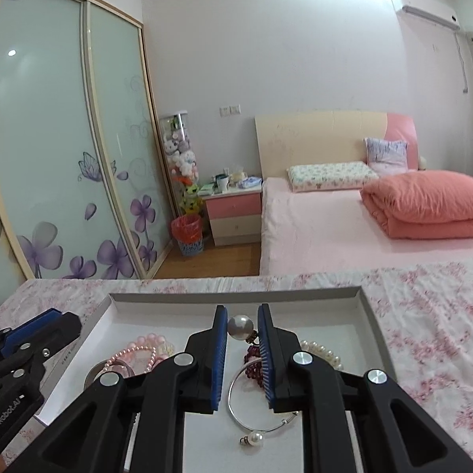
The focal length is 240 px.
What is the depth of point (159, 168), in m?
2.029
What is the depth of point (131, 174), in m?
1.589
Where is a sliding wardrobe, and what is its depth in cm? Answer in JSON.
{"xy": [46, 180], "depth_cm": 85.2}
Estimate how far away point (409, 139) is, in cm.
164.6
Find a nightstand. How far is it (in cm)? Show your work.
Pixel: (233, 210)
Opposite edges: (231, 187), (237, 243)
Span in pixels = sqrt((237 - 231)^2 + (243 - 187)^2) = 56 px
Actual span ≈ 46.5 cm
Distance = focal length * actual span / span in pixels = 240 * 46.5 / 56 = 199.3 cm
